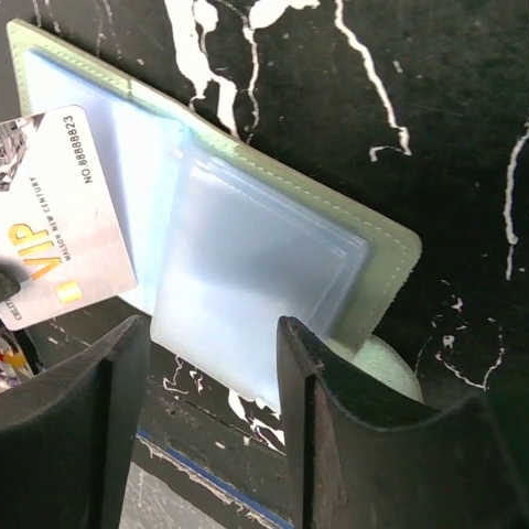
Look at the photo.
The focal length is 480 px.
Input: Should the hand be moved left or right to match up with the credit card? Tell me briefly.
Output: From what I can see, left.
